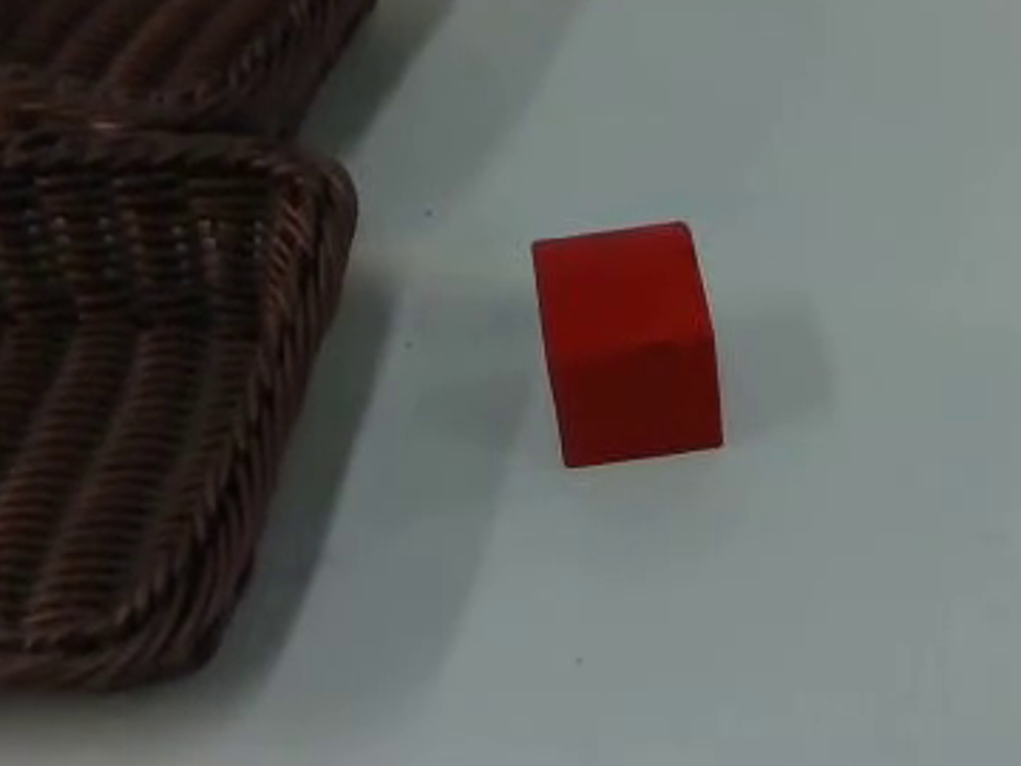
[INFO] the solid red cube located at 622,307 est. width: 5 centimeters
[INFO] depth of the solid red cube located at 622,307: 49 centimeters
